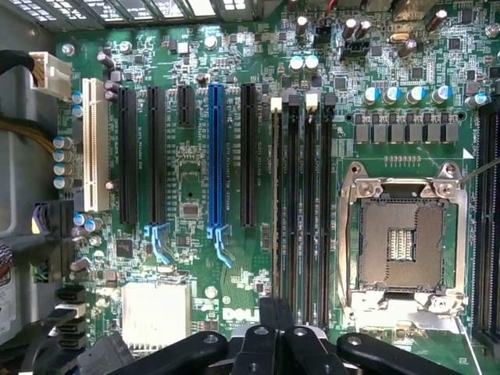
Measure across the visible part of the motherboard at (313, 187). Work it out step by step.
True size ≈ 27.9 cm
Edge pixels: (56, 187), (494, 187)
Apparent size = 494 - 56 = 438 px
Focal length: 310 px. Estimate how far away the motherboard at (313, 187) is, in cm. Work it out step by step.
Depth = focal length × true size / apparent size = 310 × 27.9 / 438 = 19.7 cm
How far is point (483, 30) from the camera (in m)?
0.183
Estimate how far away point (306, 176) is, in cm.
19.5
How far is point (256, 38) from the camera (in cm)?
19.8
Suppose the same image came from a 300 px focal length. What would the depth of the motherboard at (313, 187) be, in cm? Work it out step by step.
Depth = focal length × true size / apparent size = 300 × 27.9 / 438 = 19.1 cm
